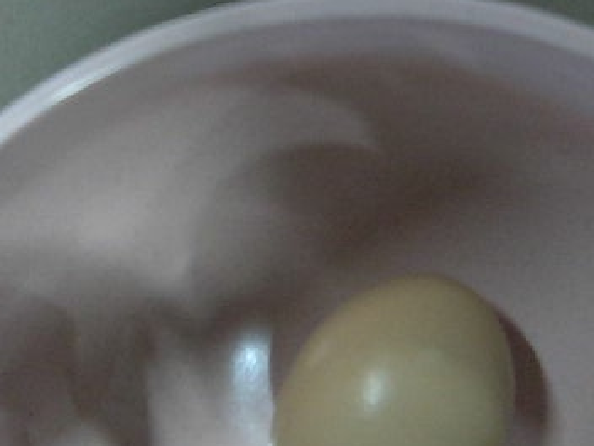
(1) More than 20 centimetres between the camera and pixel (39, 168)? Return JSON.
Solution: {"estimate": false}
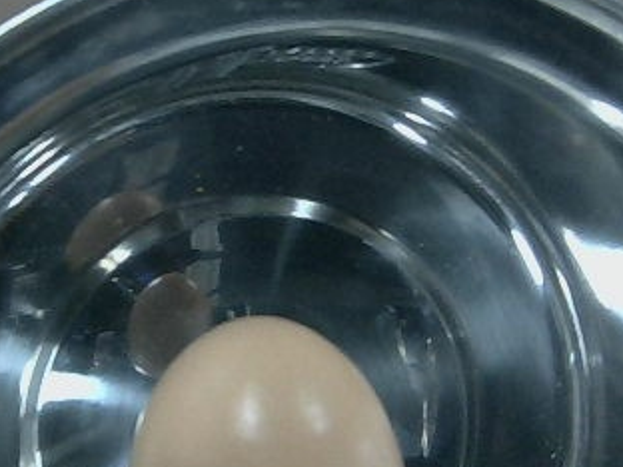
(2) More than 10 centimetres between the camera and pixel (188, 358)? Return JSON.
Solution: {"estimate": true}
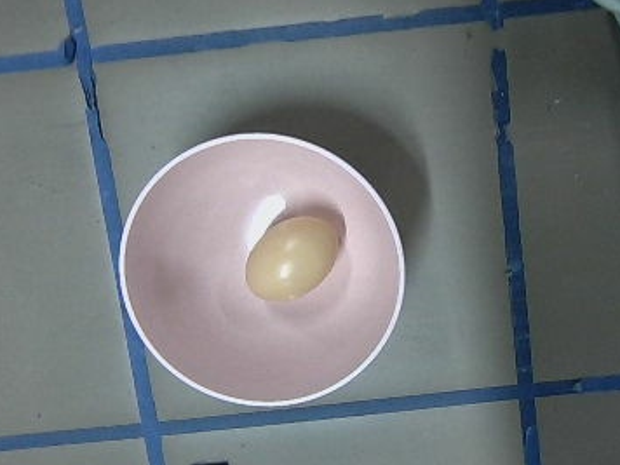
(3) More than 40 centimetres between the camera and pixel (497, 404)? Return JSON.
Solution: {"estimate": true}
